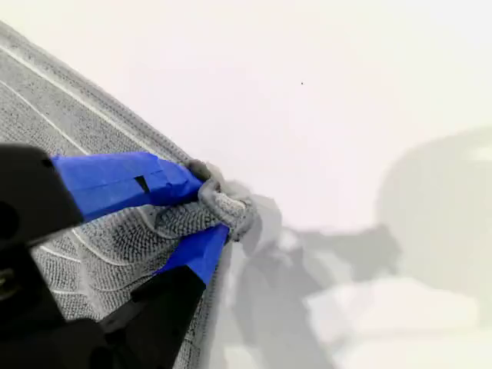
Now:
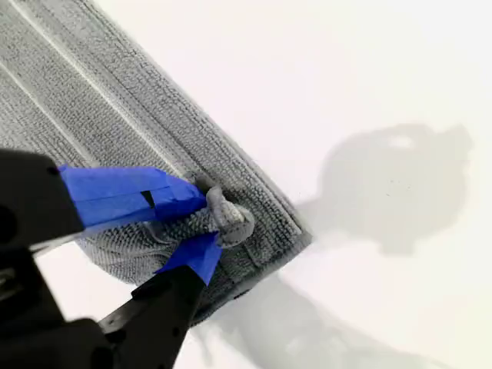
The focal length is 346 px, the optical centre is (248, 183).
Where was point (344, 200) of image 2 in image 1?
out of view
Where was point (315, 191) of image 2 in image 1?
out of view
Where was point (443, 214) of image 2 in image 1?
out of view
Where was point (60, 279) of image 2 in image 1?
out of view
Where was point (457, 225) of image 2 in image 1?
out of view
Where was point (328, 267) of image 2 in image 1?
out of view
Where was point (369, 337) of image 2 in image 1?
out of view
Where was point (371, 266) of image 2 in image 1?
out of view
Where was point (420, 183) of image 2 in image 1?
out of view
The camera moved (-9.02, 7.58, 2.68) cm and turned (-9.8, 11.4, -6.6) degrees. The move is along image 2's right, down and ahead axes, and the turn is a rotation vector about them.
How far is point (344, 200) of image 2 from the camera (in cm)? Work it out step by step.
In image 1: out of view, so can't triangulate
Depth by eye ≈ 15.9 cm
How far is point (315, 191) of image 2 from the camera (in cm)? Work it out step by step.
In image 1: out of view, so can't triangulate
Depth by eye ≈ 16.2 cm
